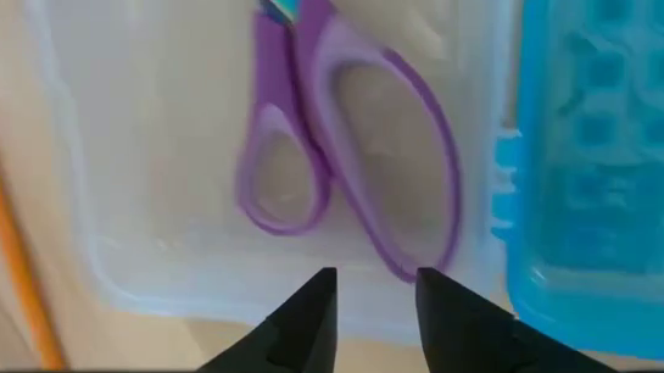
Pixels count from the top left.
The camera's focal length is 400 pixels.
one word, left or right: which side of the purple-handled scissors at (x=341, y=146) is the blue lid at (x=618, y=183) on in the picture? Answer: right
Would the fingertips stop short of the purple-handled scissors at (x=341, y=146) with the gripper advancing 4 inches? Answer yes or no. Answer: no
